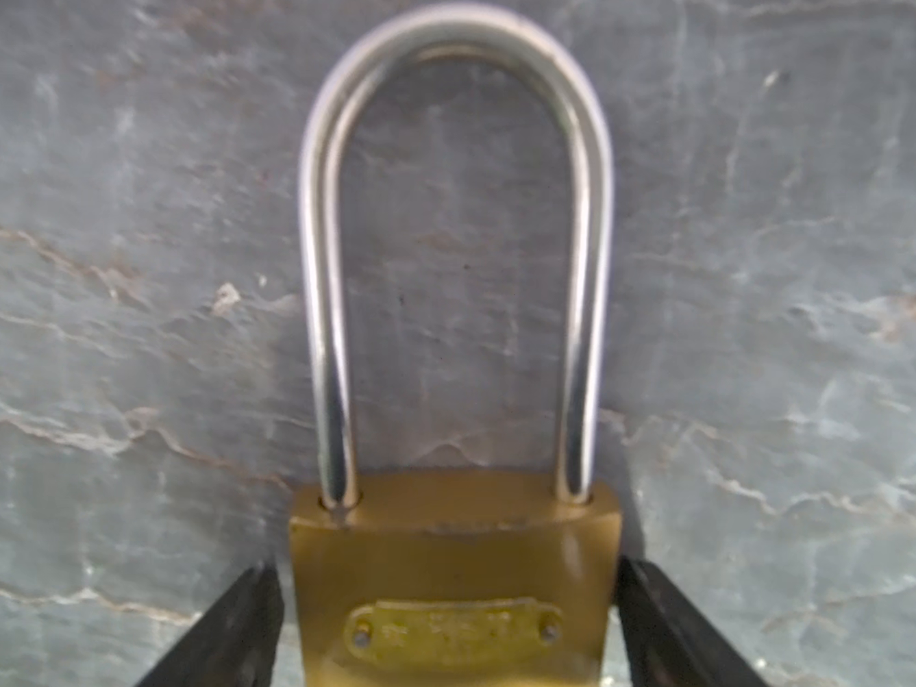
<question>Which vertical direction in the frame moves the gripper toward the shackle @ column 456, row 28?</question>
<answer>up</answer>
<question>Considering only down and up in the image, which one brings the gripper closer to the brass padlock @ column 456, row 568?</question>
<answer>up</answer>
